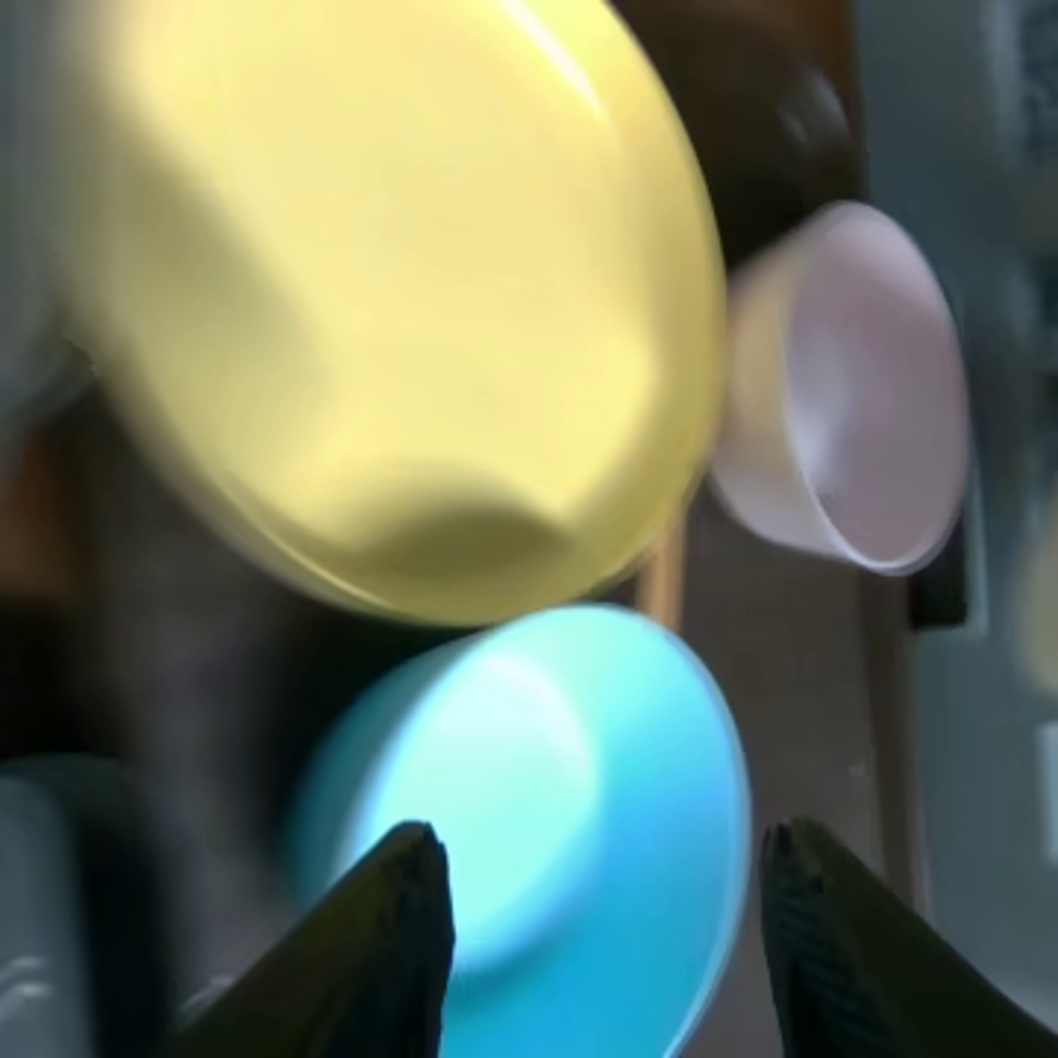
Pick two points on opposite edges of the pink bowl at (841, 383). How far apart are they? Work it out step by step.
Physical size ≈ 12.1 cm
Opposite edges: (829, 556), (870, 206)
Apparent size = √((870 − 829)² + (556 − 206)²) = 352 px
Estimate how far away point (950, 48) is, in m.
0.386
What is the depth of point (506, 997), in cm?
24.7
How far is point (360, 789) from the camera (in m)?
0.196
